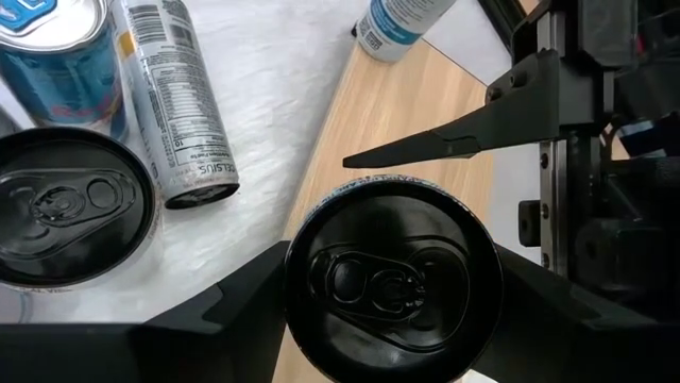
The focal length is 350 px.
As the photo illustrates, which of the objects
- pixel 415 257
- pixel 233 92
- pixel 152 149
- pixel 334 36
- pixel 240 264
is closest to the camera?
pixel 415 257

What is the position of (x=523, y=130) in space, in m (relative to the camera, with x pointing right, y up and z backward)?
(0.061, 0.022, -0.116)

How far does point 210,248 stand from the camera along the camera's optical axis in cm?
27.3

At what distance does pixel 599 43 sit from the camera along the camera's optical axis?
0.346 feet

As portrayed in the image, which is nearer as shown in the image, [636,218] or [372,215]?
[372,215]

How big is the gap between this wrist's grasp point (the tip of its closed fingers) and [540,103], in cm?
7.3

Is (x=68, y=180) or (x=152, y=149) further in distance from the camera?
(x=152, y=149)

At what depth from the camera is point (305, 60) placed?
360 mm

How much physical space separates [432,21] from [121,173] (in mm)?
273

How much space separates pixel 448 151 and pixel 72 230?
0.132m

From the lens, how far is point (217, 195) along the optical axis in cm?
27.2

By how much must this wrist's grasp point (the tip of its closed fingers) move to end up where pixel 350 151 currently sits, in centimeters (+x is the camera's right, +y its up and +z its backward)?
(-0.4, 5.7, -19.5)

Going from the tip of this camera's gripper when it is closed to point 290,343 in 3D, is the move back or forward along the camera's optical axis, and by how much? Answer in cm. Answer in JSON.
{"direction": "forward", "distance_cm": 12.9}

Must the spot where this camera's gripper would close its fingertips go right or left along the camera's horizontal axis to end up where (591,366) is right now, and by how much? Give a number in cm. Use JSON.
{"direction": "right", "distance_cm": 3.1}

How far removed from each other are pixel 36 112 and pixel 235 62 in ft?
0.576

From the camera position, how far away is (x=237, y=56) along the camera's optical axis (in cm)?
32.5

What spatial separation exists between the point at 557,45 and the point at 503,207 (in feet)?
1.201

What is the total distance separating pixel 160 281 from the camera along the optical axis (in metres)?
0.251

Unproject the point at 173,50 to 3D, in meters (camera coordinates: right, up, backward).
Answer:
(-0.120, 0.102, -0.241)

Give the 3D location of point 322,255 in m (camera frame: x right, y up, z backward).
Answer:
(-0.005, -0.015, -0.086)

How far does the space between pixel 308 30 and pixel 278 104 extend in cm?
10.2

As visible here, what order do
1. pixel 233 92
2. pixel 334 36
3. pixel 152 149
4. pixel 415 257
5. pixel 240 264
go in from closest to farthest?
1. pixel 415 257
2. pixel 152 149
3. pixel 240 264
4. pixel 233 92
5. pixel 334 36

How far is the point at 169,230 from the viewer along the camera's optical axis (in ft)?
0.858

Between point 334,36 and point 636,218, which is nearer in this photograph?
point 636,218

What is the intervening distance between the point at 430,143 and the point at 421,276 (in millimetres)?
61

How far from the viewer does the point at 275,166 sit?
31.5cm

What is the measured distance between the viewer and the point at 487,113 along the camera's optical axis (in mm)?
123
